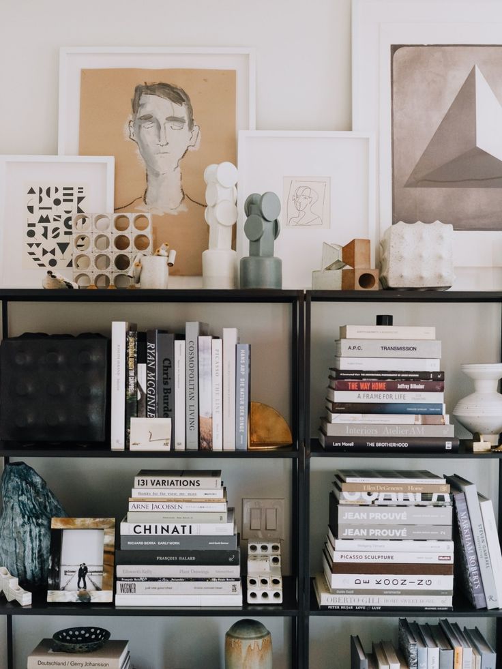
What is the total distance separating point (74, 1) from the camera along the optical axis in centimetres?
176

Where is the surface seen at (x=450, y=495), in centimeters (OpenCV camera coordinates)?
(52, 42, 157)

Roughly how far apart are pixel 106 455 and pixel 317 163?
3.29 feet

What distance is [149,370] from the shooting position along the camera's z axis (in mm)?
1531

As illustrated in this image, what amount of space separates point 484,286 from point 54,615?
59.4 inches

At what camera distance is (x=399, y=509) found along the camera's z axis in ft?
5.04

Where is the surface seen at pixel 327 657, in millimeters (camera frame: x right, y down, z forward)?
(226, 960, 1789)

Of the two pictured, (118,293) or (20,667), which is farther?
(20,667)

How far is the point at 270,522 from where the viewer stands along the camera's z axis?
178cm

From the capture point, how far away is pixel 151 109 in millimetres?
1742

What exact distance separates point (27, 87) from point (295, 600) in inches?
64.1

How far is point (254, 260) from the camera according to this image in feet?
5.18

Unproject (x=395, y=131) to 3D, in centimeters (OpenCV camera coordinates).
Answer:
(42, -59, 174)

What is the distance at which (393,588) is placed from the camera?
4.99ft

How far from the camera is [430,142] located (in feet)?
5.71

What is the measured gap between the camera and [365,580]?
5.00ft

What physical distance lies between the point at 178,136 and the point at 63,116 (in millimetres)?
336

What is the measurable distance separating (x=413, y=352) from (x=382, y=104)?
74cm

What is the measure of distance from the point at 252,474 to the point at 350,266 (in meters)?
0.68
